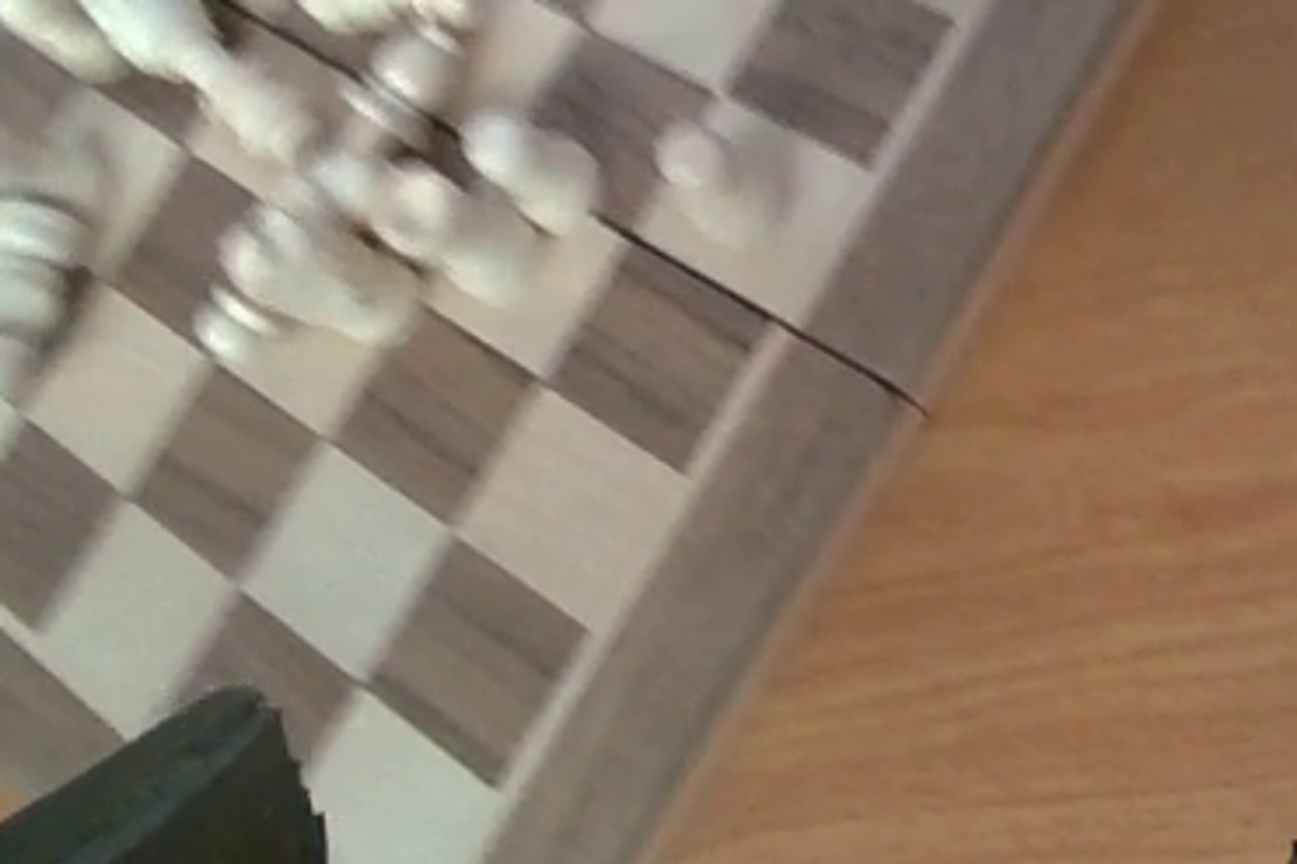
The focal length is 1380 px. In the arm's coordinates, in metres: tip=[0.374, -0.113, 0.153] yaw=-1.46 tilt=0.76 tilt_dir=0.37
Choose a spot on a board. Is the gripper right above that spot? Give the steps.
Board: at (501, 550)
Where the gripper would land: (1006, 710)
Gap right in the image ≈ -0.083 m
Gap up in the image ≈ 0.025 m
Image right, in the arm's axes = (cos(yaw), sin(yaw)) = (cos(-1.46), sin(-1.46)) = (0.111, -0.994)
Image up, in the arm's axes = (-sin(yaw), cos(yaw)) = (0.994, 0.111)
Move = gap right × image right + gap up × image up = -0.083 × (0.111, -0.994) + 0.025 × (0.994, 0.111) = (0.016, 0.085) m
New position = tip + move = (0.374, -0.113) + (0.016, 0.085) = (0.390, -0.028) m
Length of the move = √(0.016² + 0.085²) = 0.086 m
Lined up (within 0.02 m)? 0.086 ≥ 0.02, so no
